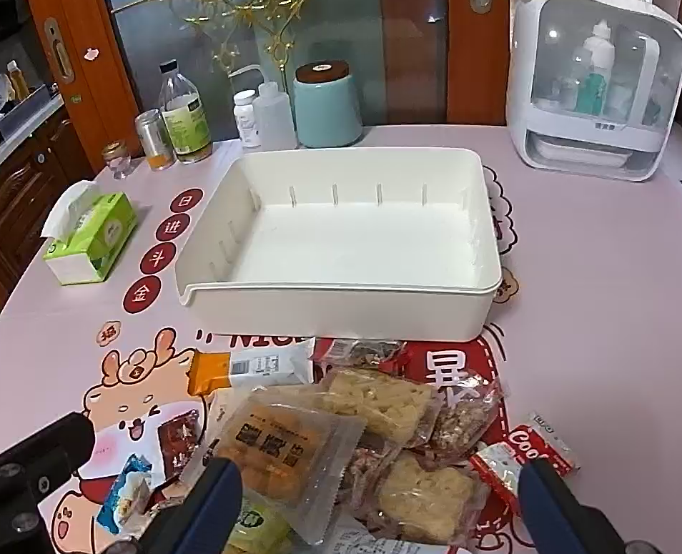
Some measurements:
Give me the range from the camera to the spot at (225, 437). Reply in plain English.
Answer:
The depth is 12.2 inches.
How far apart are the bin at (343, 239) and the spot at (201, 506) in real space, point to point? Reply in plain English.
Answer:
It's about 18.6 inches.
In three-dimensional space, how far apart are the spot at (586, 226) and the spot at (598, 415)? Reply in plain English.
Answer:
Looks like 11.4 inches.
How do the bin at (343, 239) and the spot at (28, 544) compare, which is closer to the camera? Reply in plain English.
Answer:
That would be the spot at (28, 544).
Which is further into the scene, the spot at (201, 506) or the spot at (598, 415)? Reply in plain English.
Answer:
Probably the spot at (598, 415).
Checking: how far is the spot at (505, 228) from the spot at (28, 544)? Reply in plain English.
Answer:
The distance is about 22.1 inches.
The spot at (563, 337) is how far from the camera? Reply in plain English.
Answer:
Estimated at 16.0 inches.
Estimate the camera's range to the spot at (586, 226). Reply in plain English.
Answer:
Its depth is about 20.7 inches.
